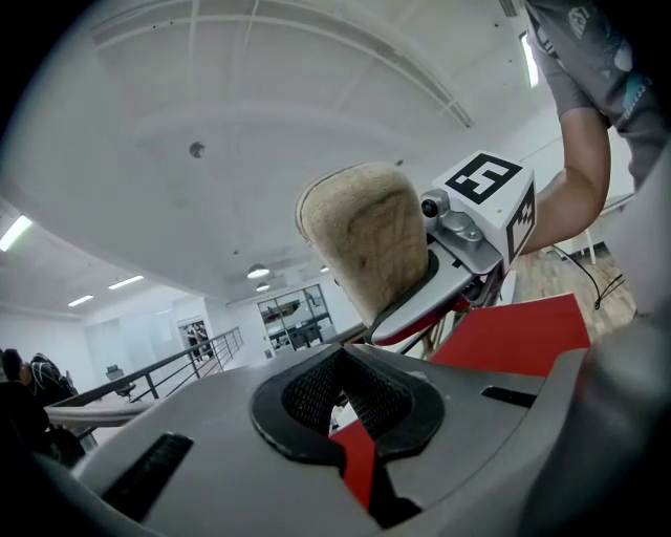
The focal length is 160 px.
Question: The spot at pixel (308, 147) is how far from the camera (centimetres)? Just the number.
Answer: 254.9

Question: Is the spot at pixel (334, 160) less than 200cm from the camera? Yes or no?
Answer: no

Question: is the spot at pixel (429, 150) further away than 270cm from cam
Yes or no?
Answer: yes

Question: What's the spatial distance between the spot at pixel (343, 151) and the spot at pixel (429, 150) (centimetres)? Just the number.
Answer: 250.4

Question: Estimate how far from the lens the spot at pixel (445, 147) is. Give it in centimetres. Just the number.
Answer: 321.0

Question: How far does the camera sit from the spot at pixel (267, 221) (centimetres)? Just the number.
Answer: 392.6

